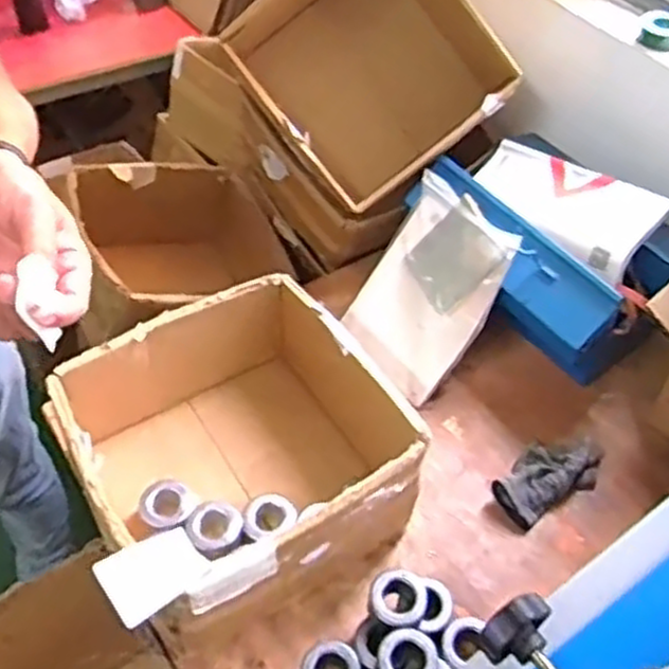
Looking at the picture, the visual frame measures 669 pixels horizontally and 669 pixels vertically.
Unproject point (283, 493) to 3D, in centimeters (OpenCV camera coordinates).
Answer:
(-6.2, 19.3, 98.7)

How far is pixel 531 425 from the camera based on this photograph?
1.12m

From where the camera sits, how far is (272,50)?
49.25 inches

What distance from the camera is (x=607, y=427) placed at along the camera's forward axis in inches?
43.03

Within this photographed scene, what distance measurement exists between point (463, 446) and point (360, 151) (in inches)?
18.97

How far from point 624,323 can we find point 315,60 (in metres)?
0.62

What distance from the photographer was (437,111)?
3.826 ft

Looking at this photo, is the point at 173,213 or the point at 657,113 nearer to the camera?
the point at 657,113

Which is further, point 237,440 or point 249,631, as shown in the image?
point 237,440

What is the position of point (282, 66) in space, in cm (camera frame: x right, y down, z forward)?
(-8.4, -43.0, 125.0)

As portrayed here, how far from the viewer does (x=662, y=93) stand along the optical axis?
1.03 meters

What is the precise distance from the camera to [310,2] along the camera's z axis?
1209mm

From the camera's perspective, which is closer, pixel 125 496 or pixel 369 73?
pixel 125 496

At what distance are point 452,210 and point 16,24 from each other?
1145 mm

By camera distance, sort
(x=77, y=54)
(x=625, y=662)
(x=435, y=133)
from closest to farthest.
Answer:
(x=625, y=662) < (x=435, y=133) < (x=77, y=54)

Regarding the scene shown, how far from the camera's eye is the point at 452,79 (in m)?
1.15

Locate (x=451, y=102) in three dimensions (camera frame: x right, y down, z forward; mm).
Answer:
(174, -345, 1154)

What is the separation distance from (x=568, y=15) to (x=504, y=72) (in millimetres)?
126

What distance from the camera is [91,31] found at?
65.75 inches

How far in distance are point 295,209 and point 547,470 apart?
1.849 feet

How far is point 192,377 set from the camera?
1055 millimetres

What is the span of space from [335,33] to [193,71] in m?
0.45

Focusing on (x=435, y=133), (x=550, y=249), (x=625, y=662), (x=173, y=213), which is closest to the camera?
(x=625, y=662)
